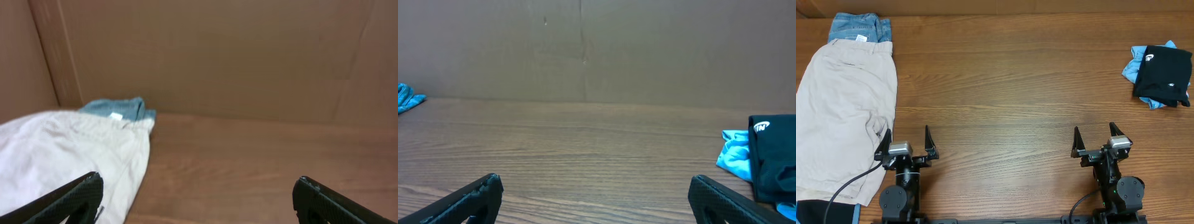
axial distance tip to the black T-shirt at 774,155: 17 cm.
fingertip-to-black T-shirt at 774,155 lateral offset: Right by 26 cm.
